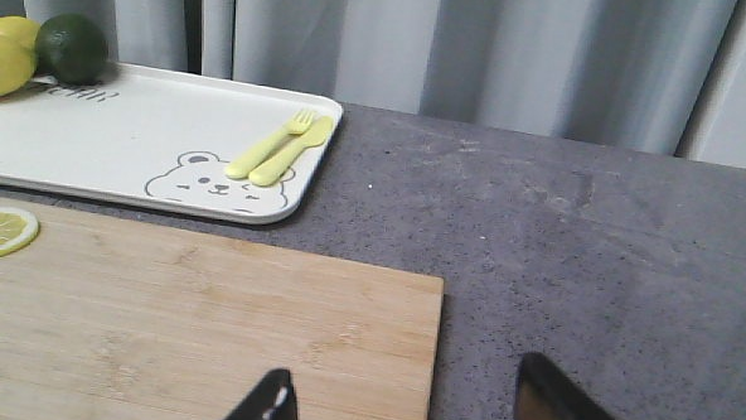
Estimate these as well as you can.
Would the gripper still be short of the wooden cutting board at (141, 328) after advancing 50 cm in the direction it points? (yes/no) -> No
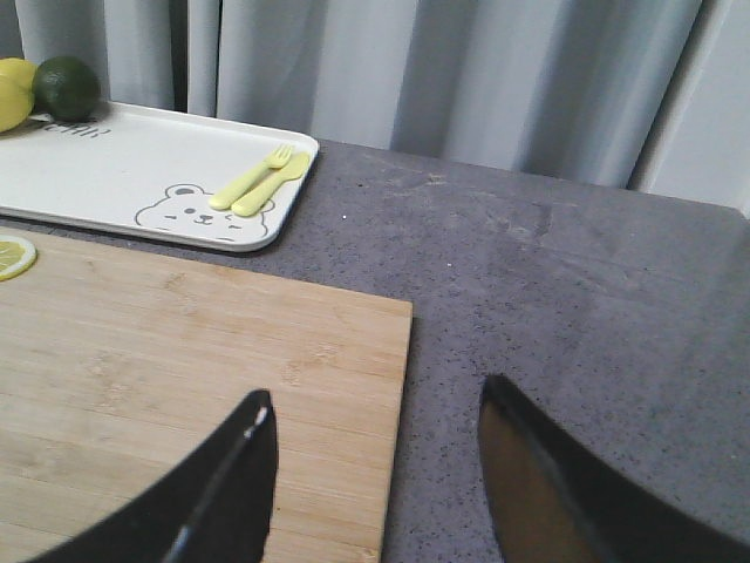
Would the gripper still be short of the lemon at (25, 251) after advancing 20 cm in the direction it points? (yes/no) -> Yes
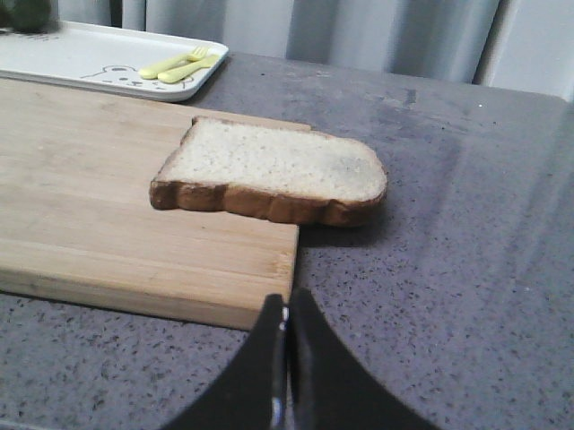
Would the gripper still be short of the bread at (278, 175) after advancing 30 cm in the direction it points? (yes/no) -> No
